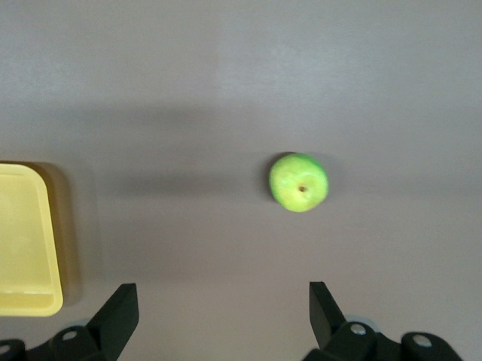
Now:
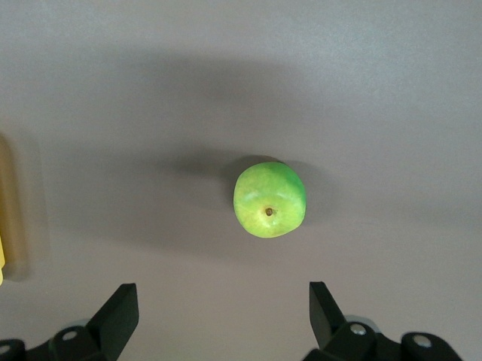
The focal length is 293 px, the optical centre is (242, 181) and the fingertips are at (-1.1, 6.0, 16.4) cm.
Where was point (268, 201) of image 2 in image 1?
[302, 180]
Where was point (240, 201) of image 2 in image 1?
[280, 184]
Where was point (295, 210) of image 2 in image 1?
[322, 185]
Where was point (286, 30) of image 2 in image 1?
[291, 57]
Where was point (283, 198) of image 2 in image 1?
[313, 176]
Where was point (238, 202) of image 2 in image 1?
[278, 185]
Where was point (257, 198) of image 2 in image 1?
[294, 179]
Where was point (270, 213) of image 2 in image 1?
[303, 190]
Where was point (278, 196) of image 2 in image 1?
[309, 175]
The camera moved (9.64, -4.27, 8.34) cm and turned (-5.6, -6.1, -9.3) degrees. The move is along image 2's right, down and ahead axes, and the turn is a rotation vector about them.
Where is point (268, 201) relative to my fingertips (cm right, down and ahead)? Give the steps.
In image 1: (302, 180)
Lens distortion: small
Corrected for the turn = (302, 180) rotated by (5.6, 6.1, 9.3) degrees = (337, 164)
Shift in x = 337 - 268 = 69 px
Pixels from centre = 337 - 242 = 95 px
Depth = (focal length * move right - pixels from centre * move ahead) / shift = (293 * 9.64 - 95 * 8.34) / 69 = (2824.52 - 792.3) / 69 = 2032.22 / 69 = 29.5 cm
Right of the camera = (x - centre x) * depth / focal length = (268 - 242) * 29.5 / 293 = 2.6 cm
Down from the camera = (y - centre y) * depth / focal length = (201 - 181) * 29.5 / 293 = 2.0 cm
Offset = (right, down, depth) - fingertips = (2.6, 2.0, 29.5) - (-1.1, 6.0, 16.4) = (3.7, -4.0, 13.1) cm
Is that point where the fingertips would close? no
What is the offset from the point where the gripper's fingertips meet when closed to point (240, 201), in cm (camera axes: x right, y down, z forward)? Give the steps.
In image 1: (280, 184)
Lens distortion: small
Corrected for the turn = (280, 184) rotated by (5.6, 6.1, 9.3) degrees = (314, 164)
Shift in x = 314 - 240 = 74 px
Pixels from centre = 314 - 242 = 72 px
Depth = (focal length * move right - pixels from centre * move ahead) / shift = (293 * 9.64 - 72 * 8.34) / 74 = (2824.52 - 600.48) / 74 = 2224.04 / 74 = 30.1 cm
Right of the camera = (x - centre x) * depth / focal length = (240 - 242) * 30.1 / 293 = -0.2 cm
Down from the camera = (y - centre y) * depth / focal length = (201 - 181) * 30.1 / 293 = 2.1 cm
Offset = (right, down, depth) - fingertips = (-0.2, 2.1, 30.1) - (-1.1, 6.0, 16.4) = (0.9, -3.9, 13.7) cm
Is that point where the fingertips would close? no
